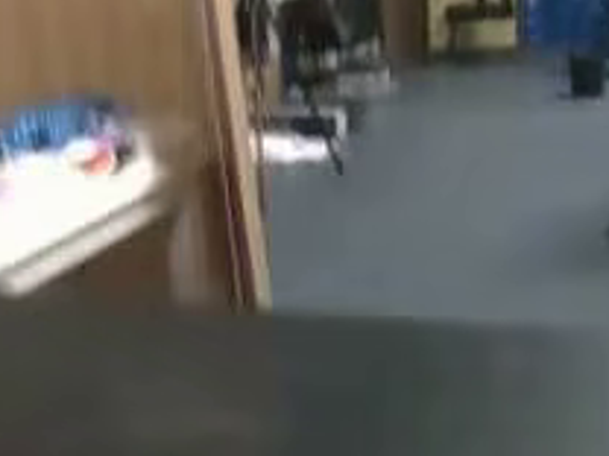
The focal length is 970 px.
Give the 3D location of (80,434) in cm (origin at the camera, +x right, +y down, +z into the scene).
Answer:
(-12.2, 11.2, 51.0)

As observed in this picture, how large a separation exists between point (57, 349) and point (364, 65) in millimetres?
5900

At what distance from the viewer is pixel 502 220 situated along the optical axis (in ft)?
11.894

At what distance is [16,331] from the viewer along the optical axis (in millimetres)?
661

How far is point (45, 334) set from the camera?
0.650 metres

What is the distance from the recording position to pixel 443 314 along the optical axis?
9.211 ft

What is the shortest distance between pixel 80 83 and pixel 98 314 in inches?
38.30

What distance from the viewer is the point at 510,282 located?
117.73 inches

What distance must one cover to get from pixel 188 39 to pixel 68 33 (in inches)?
7.81

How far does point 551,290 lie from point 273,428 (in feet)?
8.246

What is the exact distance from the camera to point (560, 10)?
721.4 centimetres

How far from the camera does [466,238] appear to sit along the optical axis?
135.44 inches

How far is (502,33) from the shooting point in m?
7.349

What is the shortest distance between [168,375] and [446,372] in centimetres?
16.4

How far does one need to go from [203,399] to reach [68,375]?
10.0 cm

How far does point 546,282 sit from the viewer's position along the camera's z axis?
2.960 meters

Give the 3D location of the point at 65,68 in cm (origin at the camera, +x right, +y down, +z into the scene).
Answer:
(-39.2, -25.9, 157.7)

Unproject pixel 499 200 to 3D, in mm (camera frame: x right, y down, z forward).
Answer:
(757, -102, 3885)
